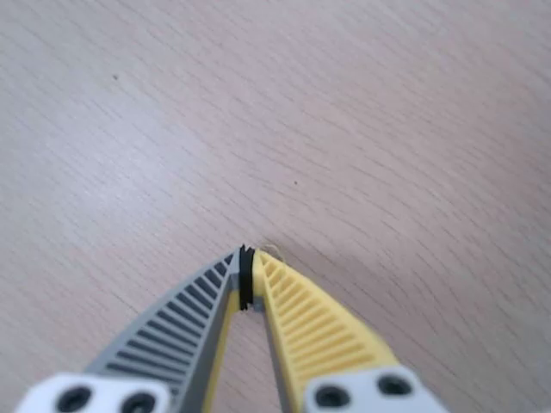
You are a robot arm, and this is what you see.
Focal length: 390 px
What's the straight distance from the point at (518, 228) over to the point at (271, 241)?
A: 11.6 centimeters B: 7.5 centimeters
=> B
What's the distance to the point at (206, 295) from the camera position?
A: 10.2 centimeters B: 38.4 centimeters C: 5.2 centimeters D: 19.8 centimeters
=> A
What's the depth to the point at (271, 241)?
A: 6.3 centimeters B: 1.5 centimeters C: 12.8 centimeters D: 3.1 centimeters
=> C
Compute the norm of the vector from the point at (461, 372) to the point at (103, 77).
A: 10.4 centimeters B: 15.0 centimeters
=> B
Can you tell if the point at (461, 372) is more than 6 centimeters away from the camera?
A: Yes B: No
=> A
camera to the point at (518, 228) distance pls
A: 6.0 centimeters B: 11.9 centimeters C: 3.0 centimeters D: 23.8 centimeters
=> B
